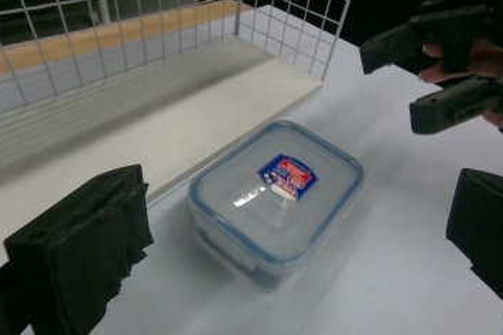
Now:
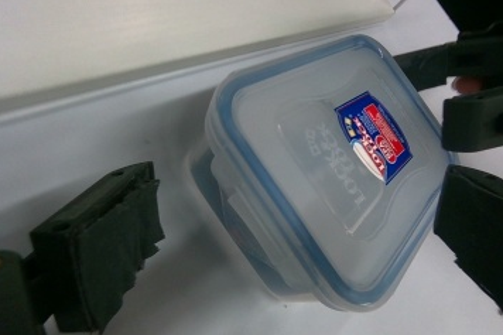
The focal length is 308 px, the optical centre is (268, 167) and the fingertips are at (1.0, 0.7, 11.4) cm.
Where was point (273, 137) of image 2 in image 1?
[222, 199]
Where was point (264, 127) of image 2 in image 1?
[217, 196]
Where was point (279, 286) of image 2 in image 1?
[268, 282]
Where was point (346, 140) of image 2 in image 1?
[266, 186]
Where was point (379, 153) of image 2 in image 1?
[291, 185]
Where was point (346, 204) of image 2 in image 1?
[271, 219]
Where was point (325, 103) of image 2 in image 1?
[251, 171]
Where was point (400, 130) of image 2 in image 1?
[307, 167]
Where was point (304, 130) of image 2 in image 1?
[239, 190]
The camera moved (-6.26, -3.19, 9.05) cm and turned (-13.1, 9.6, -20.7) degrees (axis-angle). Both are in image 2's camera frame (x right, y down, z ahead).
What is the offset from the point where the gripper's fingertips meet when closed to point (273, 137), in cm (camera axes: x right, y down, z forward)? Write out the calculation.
Same point in image 1: (222, 199)
Lens distortion: small
Corrected for the turn = (222, 199) rotated by (13.1, -9.6, 20.7) degrees = (172, 101)
Disparity in x = 172 - 273 = -101 px
Pixels from centre = 172 - 268 = -96 px
Depth = (focal length · move right - pixels from centre · move ahead) / disparity = (308 · (-6.26) - (-96) · 9.05) / (-101) = (-1928.08 - (-868.8)) / (-101) = -1059.28 / (-101) = 10.5 cm
Right of the camera = (x - centre x) · depth / focal length = (273 - 268) · 10.5 / 308 = 0.2 cm
Down from the camera = (y - centre y) · depth / focal length = (137 - 167) · 10.5 / 308 = -1.0 cm
From the fingertips = (right, down, depth) - fingertips = (0.2, -1.0, 10.5) - (1.0, 0.7, 11.4) = (-0.8, -1.7, -0.9) cm
Between the fingers? no
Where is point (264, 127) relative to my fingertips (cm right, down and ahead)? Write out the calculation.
Same point in image 1: (217, 196)
Lens distortion: small
Corrected for the turn = (217, 196) rotated by (13.1, -9.6, 20.7) degrees = (167, 96)
Disparity in x = 167 - 264 = -97 px
Pixels from centre = 167 - 268 = -101 px
Depth = (focal length · move right - pixels from centre · move ahead) / disparity = (308 · (-6.26) - (-101) · 9.05) / (-97) = (-1928.08 - (-914.05)) / (-97) = -1014.03 / (-97) = 10.5 cm
Right of the camera = (x - centre x) · depth / focal length = (264 - 268) · 10.5 / 308 = -0.1 cm
Down from the camera = (y - centre y) · depth / focal length = (127 - 167) · 10.5 / 308 = -1.4 cm
From the fingertips = (right, down, depth) - fingertips = (-0.1, -1.4, 10.5) - (1.0, 0.7, 11.4) = (-1.1, -2.1, -0.9) cm
Between the fingers? no
